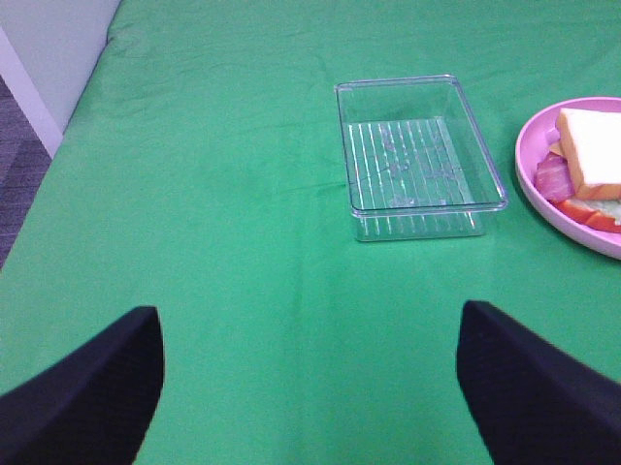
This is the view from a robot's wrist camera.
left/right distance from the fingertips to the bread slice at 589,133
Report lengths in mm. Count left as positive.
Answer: -261
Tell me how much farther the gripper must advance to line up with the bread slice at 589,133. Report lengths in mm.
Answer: 333
